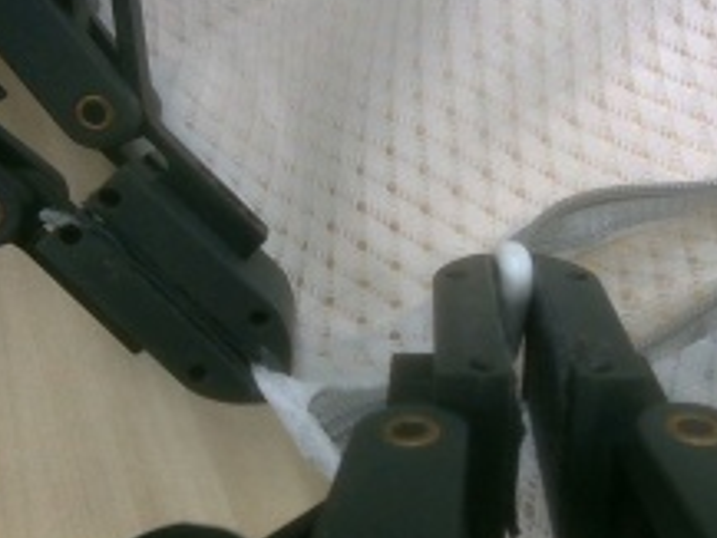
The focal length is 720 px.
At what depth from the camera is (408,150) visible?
0.146 meters

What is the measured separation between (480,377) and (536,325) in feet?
0.057

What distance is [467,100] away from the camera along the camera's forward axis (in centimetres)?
14.6

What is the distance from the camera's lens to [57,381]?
0.156m

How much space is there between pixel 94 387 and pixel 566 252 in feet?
0.323

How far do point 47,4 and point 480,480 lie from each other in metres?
0.086

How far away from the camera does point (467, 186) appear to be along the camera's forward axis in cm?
14.1

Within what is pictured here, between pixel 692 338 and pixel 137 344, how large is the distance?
0.093m

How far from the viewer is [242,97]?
166 millimetres

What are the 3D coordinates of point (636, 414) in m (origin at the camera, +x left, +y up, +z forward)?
(-0.028, -0.015, 0.070)

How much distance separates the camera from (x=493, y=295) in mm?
89

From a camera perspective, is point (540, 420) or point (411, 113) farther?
point (411, 113)

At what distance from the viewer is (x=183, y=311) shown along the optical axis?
0.380 ft

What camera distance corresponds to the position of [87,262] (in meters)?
0.111

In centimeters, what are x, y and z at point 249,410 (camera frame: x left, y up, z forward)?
(2.0, -2.7, 14.1)

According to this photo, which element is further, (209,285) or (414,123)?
(414,123)

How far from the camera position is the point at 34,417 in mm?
154

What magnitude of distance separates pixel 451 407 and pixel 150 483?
88mm

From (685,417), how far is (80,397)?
0.124 meters

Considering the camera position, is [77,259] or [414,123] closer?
[77,259]

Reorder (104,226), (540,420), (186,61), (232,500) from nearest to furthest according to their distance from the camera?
1. (540,420)
2. (104,226)
3. (232,500)
4. (186,61)

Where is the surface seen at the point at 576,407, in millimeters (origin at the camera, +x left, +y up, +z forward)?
(-22, -14, 71)

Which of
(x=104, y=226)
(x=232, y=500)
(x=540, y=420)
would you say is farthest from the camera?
(x=232, y=500)
